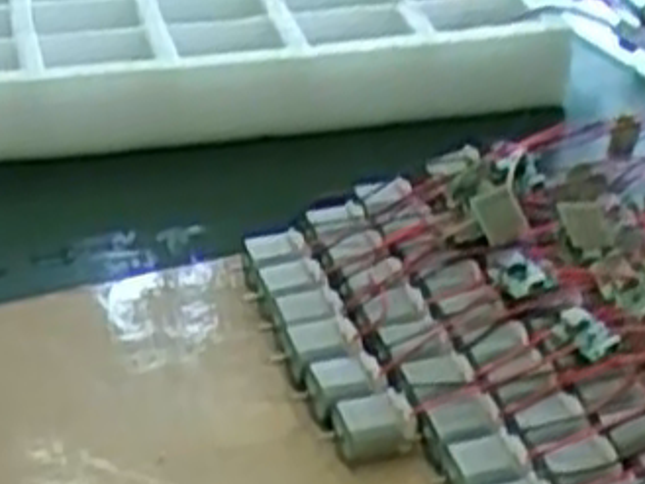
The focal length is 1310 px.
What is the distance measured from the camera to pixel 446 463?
40.6 centimetres

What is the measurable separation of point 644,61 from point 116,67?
0.859ft

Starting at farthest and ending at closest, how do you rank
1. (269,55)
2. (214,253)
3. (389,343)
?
(269,55) → (214,253) → (389,343)

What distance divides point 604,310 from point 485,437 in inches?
2.85

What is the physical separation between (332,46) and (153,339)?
0.173 metres

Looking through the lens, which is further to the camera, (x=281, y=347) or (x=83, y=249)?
(x=83, y=249)

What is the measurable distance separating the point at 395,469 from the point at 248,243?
114 mm

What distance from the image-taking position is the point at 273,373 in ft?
1.465

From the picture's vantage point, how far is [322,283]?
0.471 m

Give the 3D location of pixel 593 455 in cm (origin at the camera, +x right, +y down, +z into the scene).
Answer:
(7.9, 6.3, 39.9)

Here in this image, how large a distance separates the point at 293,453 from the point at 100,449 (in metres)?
0.063

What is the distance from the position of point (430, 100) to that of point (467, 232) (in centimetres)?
11.9

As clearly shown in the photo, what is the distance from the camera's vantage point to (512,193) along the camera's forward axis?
49.6 cm

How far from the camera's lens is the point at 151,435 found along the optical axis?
0.429 meters

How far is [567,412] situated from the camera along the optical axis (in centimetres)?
41.5

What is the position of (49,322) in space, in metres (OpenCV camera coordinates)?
(-0.101, 0.030, 0.480)

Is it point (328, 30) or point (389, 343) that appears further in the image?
point (328, 30)

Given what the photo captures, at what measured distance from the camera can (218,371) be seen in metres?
0.450

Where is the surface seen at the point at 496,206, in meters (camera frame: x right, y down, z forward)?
(0.064, -0.013, 0.491)

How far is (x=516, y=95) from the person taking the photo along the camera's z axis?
0.596 m

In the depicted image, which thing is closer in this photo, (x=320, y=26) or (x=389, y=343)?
(x=389, y=343)

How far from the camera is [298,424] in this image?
42.8cm

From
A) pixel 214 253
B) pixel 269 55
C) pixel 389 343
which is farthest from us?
pixel 269 55
